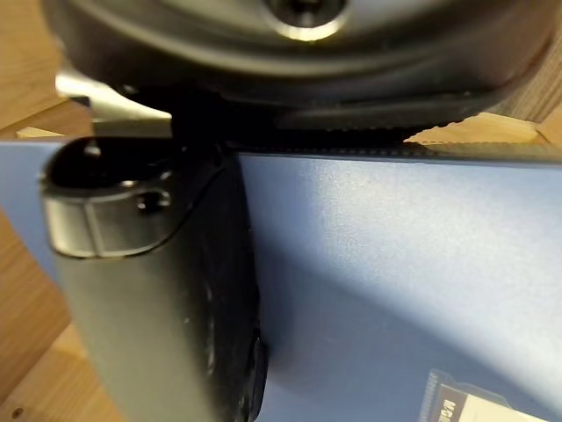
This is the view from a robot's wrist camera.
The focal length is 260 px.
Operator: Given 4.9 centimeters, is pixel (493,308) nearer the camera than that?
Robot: no
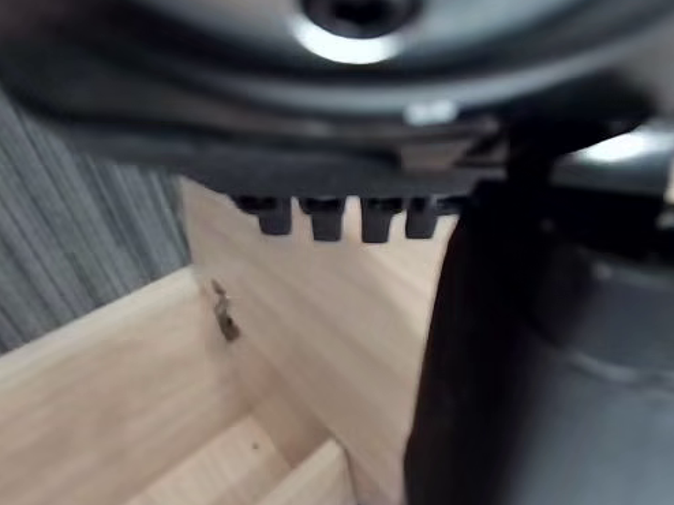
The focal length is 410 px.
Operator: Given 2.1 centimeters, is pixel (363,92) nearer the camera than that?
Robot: no
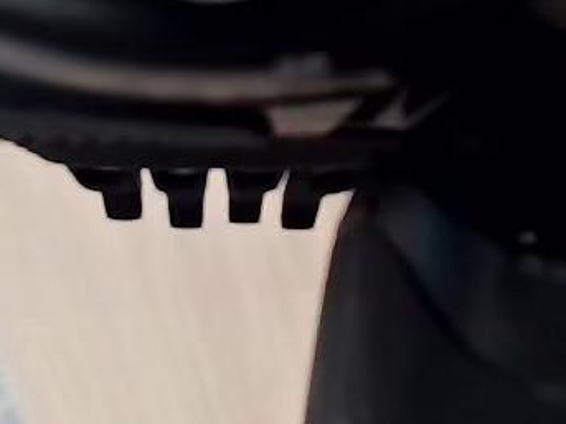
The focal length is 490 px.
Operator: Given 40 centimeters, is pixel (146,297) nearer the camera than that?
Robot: no
